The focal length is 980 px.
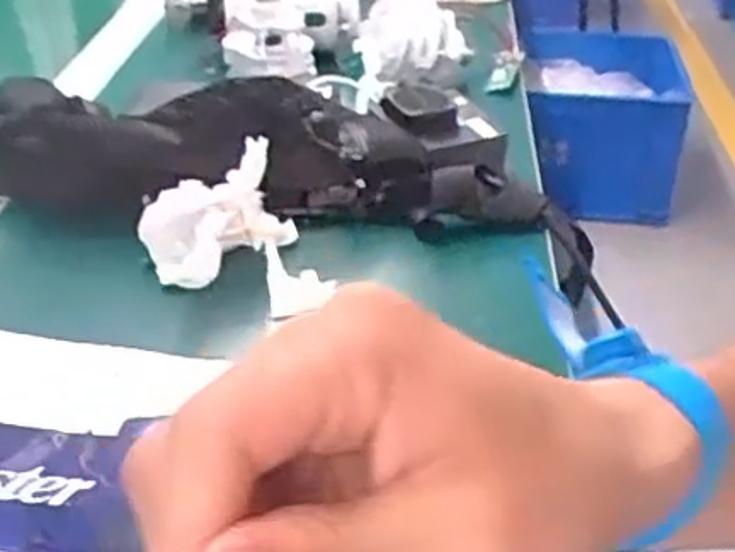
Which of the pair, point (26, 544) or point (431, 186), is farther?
point (431, 186)

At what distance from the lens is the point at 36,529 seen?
379mm

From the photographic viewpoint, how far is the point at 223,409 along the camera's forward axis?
6.68 inches

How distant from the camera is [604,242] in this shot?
2.230m

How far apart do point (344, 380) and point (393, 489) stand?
0.072 feet

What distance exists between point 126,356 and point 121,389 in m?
0.016

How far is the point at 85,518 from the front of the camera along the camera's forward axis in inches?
15.11

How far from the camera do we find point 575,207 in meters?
2.115

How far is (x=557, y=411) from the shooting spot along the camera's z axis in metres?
0.199

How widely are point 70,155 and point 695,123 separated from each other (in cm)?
191.4

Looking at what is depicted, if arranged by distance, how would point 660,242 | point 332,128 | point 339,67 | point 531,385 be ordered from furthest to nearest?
1. point 660,242
2. point 339,67
3. point 332,128
4. point 531,385

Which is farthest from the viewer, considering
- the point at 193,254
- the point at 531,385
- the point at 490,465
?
the point at 193,254

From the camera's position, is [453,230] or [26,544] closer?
[26,544]

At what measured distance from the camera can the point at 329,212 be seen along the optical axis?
594 millimetres

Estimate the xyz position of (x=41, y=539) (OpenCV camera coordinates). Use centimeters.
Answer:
(-12.6, 10.2, 37.4)

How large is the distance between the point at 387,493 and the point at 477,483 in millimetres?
17

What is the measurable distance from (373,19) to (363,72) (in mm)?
64

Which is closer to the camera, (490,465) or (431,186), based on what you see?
(490,465)

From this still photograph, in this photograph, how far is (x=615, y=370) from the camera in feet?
0.797

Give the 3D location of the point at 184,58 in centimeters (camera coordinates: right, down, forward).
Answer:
(-14.0, -16.6, 74.2)

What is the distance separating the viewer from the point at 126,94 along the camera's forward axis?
28.80 inches

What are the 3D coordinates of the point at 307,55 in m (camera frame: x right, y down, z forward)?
(-0.046, -0.168, 0.743)

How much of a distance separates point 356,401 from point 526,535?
1.54 inches
